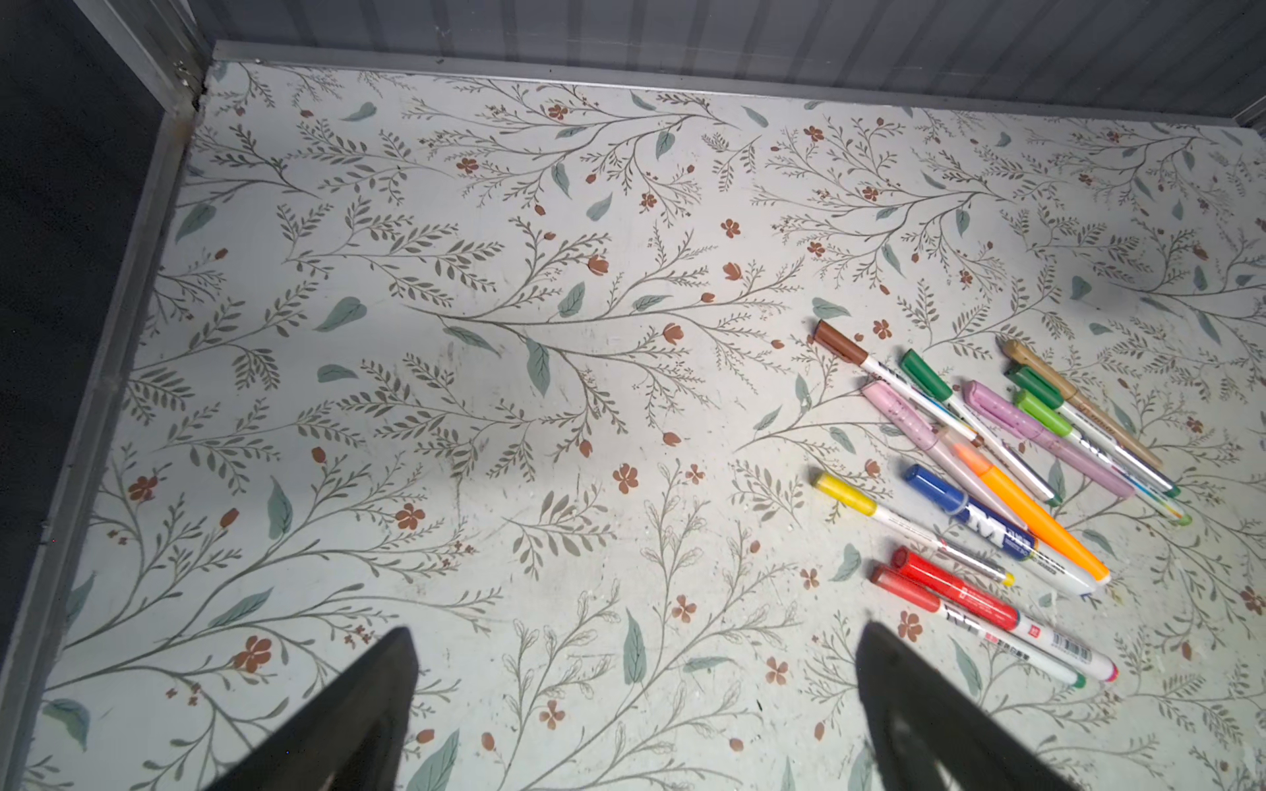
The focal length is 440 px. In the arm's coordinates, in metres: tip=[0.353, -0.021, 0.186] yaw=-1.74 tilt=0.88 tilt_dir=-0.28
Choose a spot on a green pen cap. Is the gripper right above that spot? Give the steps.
Green pen cap: pixel (1026, 377)
Spot straight below the gripper: (589, 619)
Offset right in the picture: about 0.338 m
Offset up in the picture: about 0.157 m
Picture right, in the arm's axes = (cos(yaw), sin(yaw)) = (cos(-1.74), sin(-1.74)) = (-0.168, -0.986)
Picture up, in the arm's axes = (-sin(yaw), cos(yaw)) = (0.986, -0.168)
Move = offset right * picture right + offset up * picture up = 0.338 * (-0.168, -0.986) + 0.157 * (0.986, -0.168) = (0.098, -0.360) m
Goal = tip + move = (0.353, -0.021) + (0.098, -0.360) = (0.451, -0.381) m
Distance to move = sqrt(0.098^2 + (-0.360)^2) = 0.373 m
Lined up (within 0.02 m)? 0.373 >= 0.02, so no
